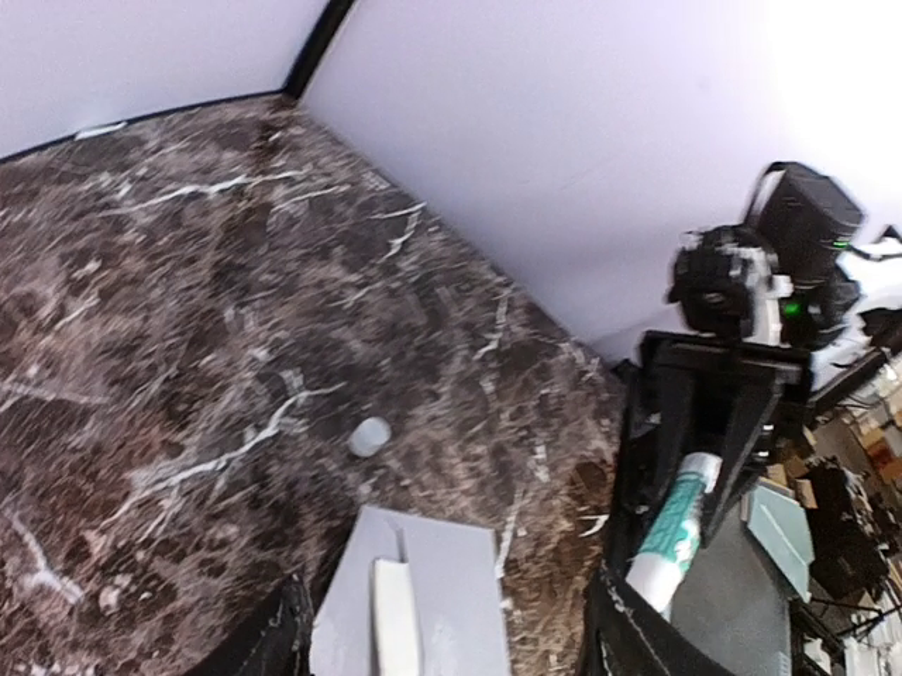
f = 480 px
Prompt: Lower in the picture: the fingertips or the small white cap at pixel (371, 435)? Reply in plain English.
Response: In the picture, the fingertips appear lower than the small white cap at pixel (371, 435).

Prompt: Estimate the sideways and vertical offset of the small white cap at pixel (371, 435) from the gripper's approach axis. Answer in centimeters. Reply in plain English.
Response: Aligning the claw with the small white cap at pixel (371, 435) in the gripper frame takes 5.6 centimeters left and 12.9 centimeters down.

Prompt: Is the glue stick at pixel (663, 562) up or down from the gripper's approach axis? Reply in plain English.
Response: To aim directly at the glue stick at pixel (663, 562), the end effector must shift, in its own frame, down.

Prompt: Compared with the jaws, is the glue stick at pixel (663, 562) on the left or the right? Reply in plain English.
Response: Relative to the end effector, the glue stick at pixel (663, 562) falls on the right.

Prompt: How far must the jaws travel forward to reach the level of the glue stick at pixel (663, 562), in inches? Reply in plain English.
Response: The remaining forward travel before the fingers are even with the glue stick at pixel (663, 562) is 2.1 inches.

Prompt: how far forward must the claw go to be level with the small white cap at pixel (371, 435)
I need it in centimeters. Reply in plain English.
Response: Measured along the approach axis, the fingertips are short of the small white cap at pixel (371, 435) by 24.1 centimeters.

